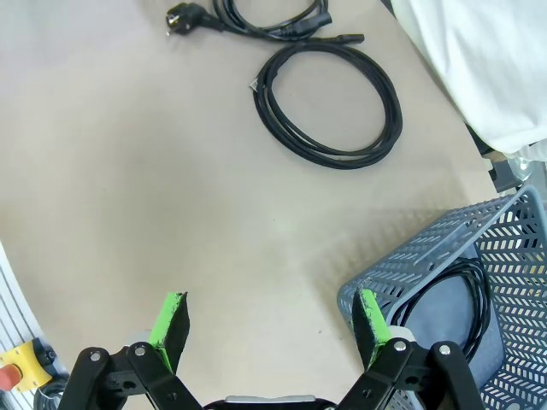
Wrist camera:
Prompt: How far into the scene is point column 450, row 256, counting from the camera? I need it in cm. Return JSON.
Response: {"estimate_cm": 21.2}

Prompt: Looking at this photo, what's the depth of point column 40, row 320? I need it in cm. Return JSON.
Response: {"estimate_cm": 26.2}

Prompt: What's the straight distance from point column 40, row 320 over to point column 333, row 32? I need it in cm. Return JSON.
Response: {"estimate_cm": 49.5}

